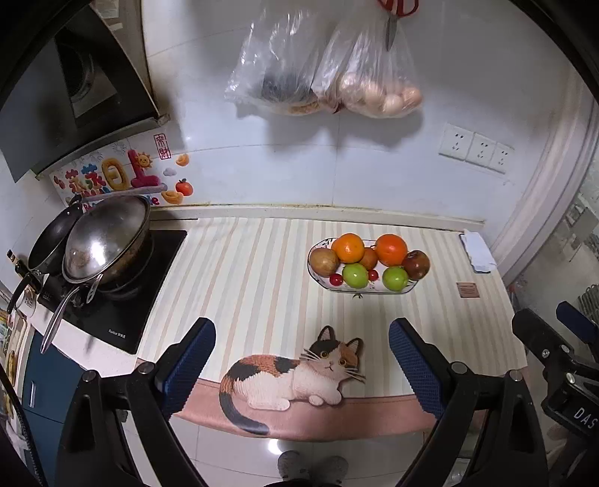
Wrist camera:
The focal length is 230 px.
depth of the brown kiwi-like fruit @ (x=322, y=261): 0.48 meters.
camera range gap point (x=289, y=203) over the dark red apple @ (x=416, y=265): 0.19 meters.
distance camera to the black cooktop @ (x=150, y=299): 0.48 meters.
the white oval plate @ (x=374, y=290) depth from viewpoint: 0.48 meters.
point (x=289, y=203) / the black cooktop @ (x=150, y=299) distance: 0.46 meters.
the dark red apple @ (x=416, y=265) to the brown kiwi-like fruit @ (x=322, y=261) dist: 0.21 meters.
